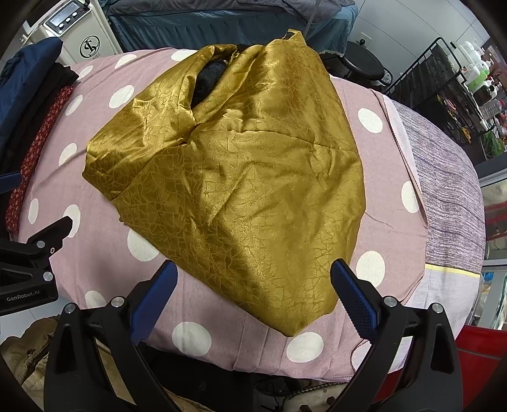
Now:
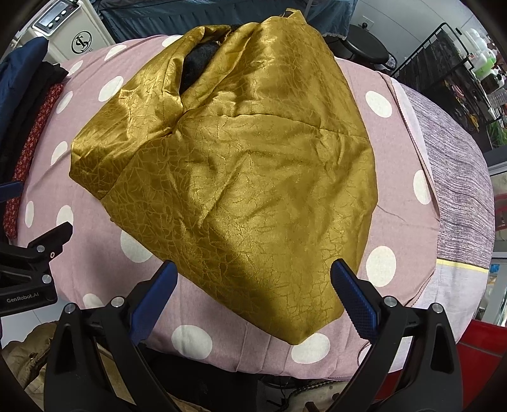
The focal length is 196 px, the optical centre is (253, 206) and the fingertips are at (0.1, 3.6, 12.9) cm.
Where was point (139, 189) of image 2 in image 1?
[153, 191]
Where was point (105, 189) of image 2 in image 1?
[118, 190]
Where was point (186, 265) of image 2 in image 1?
[194, 259]
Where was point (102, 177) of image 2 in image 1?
[117, 179]
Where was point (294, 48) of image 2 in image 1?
[294, 71]
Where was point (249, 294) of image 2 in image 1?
[250, 285]
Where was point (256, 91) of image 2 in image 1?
[260, 111]
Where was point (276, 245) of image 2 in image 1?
[274, 241]
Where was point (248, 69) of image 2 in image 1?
[253, 90]
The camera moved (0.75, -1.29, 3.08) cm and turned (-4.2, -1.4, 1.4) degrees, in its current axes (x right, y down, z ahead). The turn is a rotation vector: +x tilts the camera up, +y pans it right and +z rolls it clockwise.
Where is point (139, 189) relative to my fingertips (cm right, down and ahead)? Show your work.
In image 1: (153, 191)
Lens distortion: too large to triangulate
Depth by eye ≈ 19.5 cm
Right of the camera ≈ -13.0 cm
Down from the camera ≈ -1.8 cm
Offset = (right, down, depth) - fingertips = (-13.0, -1.8, 19.5) - (0.1, 3.6, 12.9) = (-13.1, -5.4, 6.6) cm
Is that point where the fingertips would close? no
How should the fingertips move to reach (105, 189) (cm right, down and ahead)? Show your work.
In image 1: (118, 190)
Lens distortion: too large to triangulate
Depth by eye ≈ 21.4 cm
Right of the camera ≈ -20.7 cm
Down from the camera ≈ -2.3 cm
Offset = (right, down, depth) - fingertips = (-20.7, -2.3, 21.4) - (0.1, 3.6, 12.9) = (-20.8, -5.9, 8.5) cm
Is that point where the fingertips would close? no
